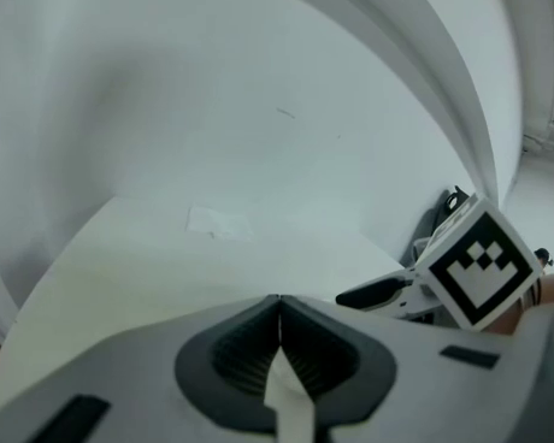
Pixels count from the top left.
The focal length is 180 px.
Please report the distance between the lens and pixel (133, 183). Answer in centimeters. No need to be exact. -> 34
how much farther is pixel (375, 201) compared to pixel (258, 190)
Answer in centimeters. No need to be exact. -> 18
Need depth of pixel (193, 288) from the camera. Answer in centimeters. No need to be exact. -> 23
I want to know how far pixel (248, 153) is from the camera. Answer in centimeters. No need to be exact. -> 40
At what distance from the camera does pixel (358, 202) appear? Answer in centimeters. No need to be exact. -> 61
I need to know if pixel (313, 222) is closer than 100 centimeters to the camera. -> yes
